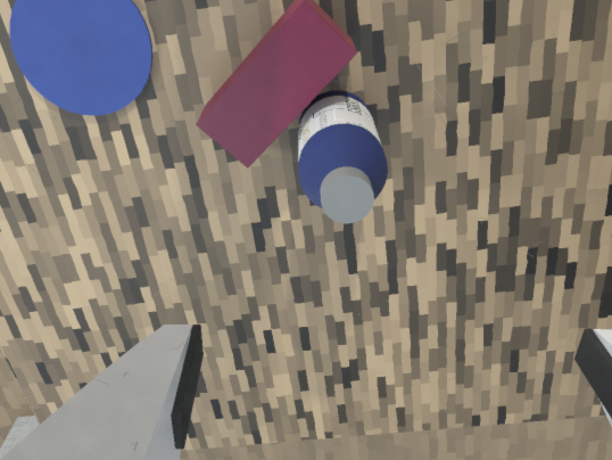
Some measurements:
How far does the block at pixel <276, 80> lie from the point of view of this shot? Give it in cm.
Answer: 37.3 cm.
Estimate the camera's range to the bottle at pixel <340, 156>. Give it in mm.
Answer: Roughly 338 mm from the viewpoint.
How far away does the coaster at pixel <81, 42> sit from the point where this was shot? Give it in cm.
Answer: That's 40.2 cm.
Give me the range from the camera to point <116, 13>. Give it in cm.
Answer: Roughly 39.3 cm.
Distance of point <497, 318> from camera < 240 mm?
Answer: no
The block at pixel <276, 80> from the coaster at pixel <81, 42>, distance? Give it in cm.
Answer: It comes to 14.6 cm.
